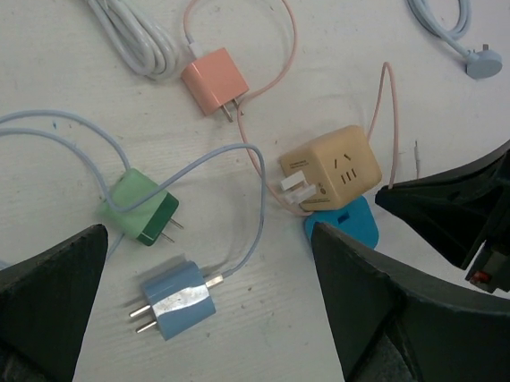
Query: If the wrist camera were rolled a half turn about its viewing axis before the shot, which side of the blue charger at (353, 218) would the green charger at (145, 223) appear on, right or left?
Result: right
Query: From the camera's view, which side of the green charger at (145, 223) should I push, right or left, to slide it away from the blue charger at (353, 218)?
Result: right
